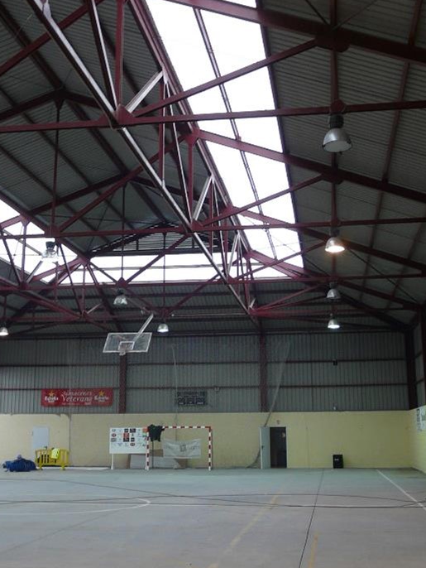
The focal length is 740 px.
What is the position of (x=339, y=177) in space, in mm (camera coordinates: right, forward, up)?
(3979, 23091, 3350)

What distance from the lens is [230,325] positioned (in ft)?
151

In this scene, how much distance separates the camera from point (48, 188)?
31826mm

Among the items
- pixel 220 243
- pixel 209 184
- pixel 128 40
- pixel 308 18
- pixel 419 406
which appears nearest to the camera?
pixel 308 18

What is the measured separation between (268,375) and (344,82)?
30.1 metres

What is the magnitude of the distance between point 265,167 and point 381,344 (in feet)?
74.3

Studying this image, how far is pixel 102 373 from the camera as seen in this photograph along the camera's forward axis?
47590 millimetres

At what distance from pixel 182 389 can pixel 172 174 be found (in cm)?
1804

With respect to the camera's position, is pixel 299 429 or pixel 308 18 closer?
pixel 308 18

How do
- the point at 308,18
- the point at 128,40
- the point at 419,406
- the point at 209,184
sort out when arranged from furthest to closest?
the point at 419,406 → the point at 209,184 → the point at 128,40 → the point at 308,18

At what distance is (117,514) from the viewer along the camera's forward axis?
1988cm

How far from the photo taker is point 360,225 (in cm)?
2627

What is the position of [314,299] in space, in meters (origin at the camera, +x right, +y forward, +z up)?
(5.66, 41.48, -0.81)

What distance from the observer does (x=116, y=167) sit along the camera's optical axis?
32.1m

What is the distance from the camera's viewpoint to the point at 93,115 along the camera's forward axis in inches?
1049

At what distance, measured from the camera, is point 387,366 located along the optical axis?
1762 inches

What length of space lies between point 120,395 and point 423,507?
1122 inches

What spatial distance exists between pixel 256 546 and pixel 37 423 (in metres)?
35.0

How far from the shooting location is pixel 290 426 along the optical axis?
44252mm

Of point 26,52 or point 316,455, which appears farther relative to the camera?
point 316,455

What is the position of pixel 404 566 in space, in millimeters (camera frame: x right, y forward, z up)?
(3003, 12145, -4417)

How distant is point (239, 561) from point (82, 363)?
36.4 meters

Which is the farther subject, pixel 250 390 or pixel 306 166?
pixel 250 390
